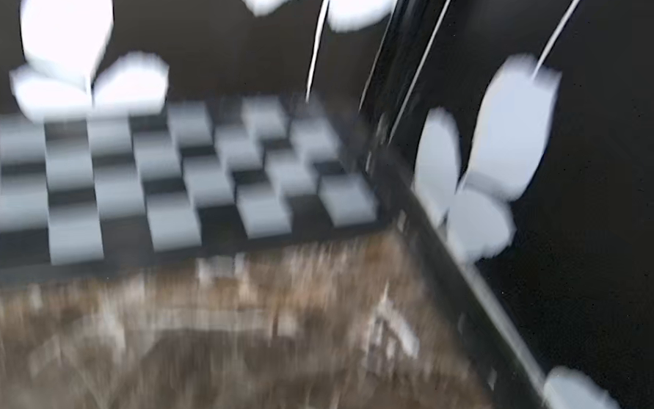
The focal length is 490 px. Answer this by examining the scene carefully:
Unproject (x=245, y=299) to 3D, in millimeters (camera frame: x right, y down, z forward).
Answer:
(-56, 59, 324)

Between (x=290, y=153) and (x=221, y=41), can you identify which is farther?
(x=221, y=41)

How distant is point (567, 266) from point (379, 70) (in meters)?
0.228

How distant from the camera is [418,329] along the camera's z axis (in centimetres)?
35.1

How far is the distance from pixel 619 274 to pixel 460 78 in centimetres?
20.1

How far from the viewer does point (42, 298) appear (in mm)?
278

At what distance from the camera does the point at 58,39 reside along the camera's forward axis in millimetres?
369

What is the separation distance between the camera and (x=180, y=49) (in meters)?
0.419

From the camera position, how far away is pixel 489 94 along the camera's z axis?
0.469 m

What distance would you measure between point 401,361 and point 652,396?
0.508ft

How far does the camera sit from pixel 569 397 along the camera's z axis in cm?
40.9

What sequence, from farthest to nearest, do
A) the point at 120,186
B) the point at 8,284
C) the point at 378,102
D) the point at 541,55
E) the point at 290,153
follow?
1. the point at 378,102
2. the point at 541,55
3. the point at 290,153
4. the point at 120,186
5. the point at 8,284

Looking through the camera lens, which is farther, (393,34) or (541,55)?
(393,34)

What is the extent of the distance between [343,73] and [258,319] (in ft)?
0.880

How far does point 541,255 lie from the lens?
43.0cm

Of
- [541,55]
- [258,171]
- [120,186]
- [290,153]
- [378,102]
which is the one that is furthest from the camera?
[378,102]

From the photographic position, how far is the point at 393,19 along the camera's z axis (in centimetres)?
48.3

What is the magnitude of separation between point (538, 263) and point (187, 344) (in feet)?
0.923

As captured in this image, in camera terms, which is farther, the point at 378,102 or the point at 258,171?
the point at 378,102

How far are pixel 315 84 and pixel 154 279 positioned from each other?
273 mm

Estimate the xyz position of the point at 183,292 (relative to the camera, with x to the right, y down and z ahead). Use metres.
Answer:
(-0.096, 0.055, 0.313)

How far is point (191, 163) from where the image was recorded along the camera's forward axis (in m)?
0.358

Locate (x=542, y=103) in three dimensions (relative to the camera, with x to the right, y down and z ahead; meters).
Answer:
(0.151, -0.068, 0.424)
